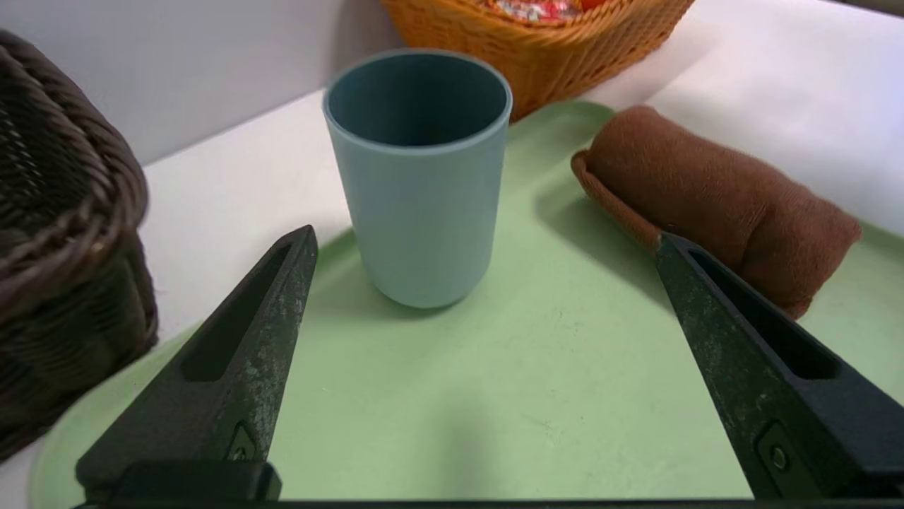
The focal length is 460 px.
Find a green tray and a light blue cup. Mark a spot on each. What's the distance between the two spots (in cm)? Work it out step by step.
Green tray: pixel (522, 394), depth: about 20.5 cm
Light blue cup: pixel (419, 103), depth: about 20.8 cm
Difference in the image plane: about 14.0 cm
Depth difference = 20.8 - 20.5 = 0.3 cm
Straight-line distance = sqrt(difference in the image plane^2 + depth difference^2) = sqrt(14.0^2 + 0.3^2) = 14.0 cm
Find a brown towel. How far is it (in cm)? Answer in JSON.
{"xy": [676, 184], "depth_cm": 22.0}
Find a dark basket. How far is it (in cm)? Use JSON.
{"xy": [76, 292], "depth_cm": 14.9}
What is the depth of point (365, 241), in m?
0.20
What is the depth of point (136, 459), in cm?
6.1
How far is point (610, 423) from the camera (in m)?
0.20
